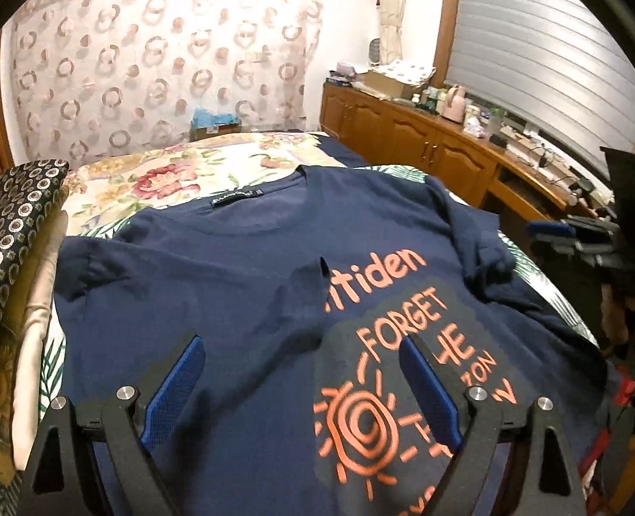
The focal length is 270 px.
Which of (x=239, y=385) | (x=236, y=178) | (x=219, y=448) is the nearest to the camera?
(x=219, y=448)

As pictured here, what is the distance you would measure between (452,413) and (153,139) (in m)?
2.003

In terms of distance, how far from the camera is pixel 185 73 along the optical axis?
127.6cm

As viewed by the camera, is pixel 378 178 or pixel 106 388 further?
pixel 378 178

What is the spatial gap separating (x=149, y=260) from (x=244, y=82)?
1847 millimetres

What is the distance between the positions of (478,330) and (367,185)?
0.706 feet

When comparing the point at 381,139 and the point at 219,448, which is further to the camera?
the point at 381,139

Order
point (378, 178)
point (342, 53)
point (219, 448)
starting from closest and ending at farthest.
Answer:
point (219, 448), point (378, 178), point (342, 53)

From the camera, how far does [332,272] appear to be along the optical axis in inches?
8.39

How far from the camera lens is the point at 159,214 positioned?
0.229m

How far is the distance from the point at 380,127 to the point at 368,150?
7.64 inches

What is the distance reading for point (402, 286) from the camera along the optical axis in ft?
0.713

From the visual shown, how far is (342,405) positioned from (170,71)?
6.356 ft

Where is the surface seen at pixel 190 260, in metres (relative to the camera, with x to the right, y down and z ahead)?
(-0.100, 0.001, 0.193)

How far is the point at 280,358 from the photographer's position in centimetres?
15.2

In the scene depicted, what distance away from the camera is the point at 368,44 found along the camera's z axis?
5.389 feet

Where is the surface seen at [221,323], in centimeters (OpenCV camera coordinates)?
(-6.4, 4.3, 16.5)

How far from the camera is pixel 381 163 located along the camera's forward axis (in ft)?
5.235

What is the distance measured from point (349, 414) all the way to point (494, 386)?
0.402ft

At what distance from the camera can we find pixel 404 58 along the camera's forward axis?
1.485 metres

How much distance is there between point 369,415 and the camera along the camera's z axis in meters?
0.132

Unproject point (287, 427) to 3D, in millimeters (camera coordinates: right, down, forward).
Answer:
(-15, 92, 124)
